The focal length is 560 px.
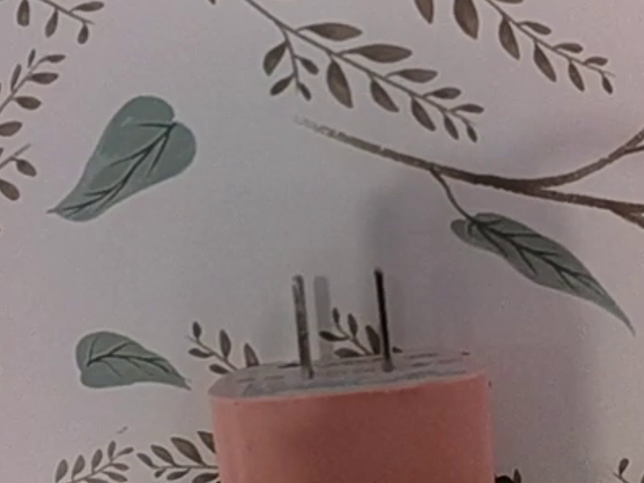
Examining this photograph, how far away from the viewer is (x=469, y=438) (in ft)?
0.25

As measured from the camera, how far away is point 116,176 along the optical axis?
0.10 m

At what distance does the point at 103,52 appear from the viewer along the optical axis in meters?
0.10

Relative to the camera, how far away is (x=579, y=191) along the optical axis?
9.8 centimetres

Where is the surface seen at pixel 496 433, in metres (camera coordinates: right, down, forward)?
(0.033, 0.037, 0.097)

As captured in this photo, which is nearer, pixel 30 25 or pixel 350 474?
pixel 350 474

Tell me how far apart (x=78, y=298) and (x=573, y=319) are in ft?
0.31

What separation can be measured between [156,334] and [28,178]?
4.2 cm

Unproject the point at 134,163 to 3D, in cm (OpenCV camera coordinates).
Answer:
(-3.6, -1.5, 10.2)

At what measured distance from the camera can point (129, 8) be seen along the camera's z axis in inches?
4.07

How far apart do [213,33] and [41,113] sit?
4.0 centimetres

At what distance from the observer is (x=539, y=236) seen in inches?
3.87

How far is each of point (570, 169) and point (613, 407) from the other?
0.158ft

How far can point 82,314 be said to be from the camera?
102 millimetres

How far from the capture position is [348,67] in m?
0.10

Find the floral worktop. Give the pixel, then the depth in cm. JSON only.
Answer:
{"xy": [326, 77], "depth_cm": 10.1}

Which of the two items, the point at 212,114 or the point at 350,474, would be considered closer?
the point at 350,474
